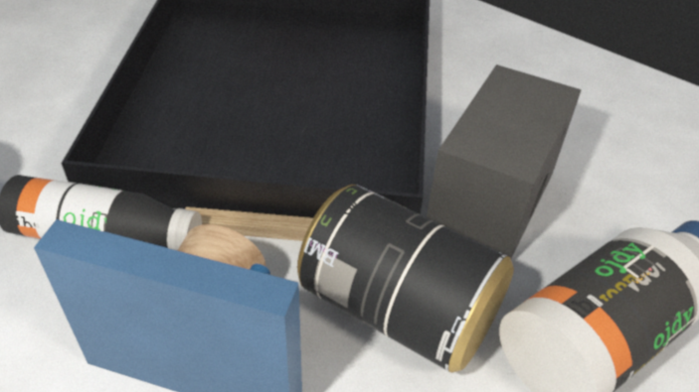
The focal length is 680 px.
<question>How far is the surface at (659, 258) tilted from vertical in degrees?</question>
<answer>87</answer>
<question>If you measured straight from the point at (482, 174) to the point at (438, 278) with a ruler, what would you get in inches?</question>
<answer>3</answer>
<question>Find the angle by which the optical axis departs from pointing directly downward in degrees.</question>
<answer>44</answer>
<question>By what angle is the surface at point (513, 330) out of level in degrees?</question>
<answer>90</answer>
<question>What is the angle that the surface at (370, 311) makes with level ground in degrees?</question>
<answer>84</answer>
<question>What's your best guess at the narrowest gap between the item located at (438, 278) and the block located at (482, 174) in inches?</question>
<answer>1</answer>
